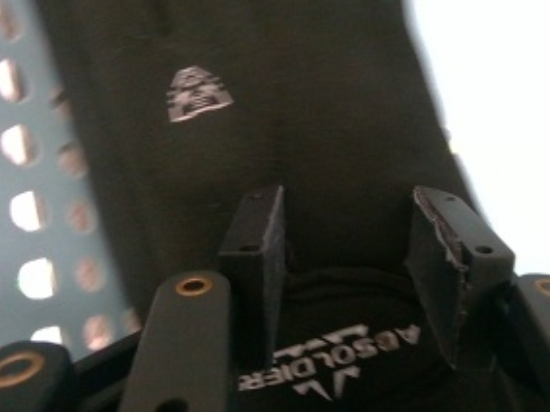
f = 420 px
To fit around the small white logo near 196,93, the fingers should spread 1.3 centimeters.
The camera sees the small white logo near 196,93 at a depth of 9.9 centimeters.
